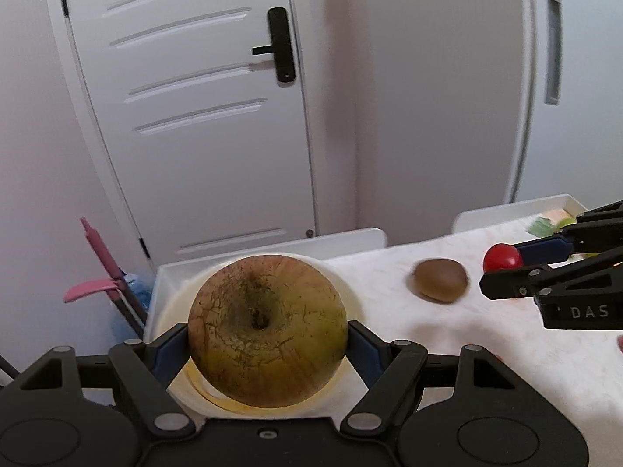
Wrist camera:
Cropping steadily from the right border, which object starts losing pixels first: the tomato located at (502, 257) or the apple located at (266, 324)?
The tomato
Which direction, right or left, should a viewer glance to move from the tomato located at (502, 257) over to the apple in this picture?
Left
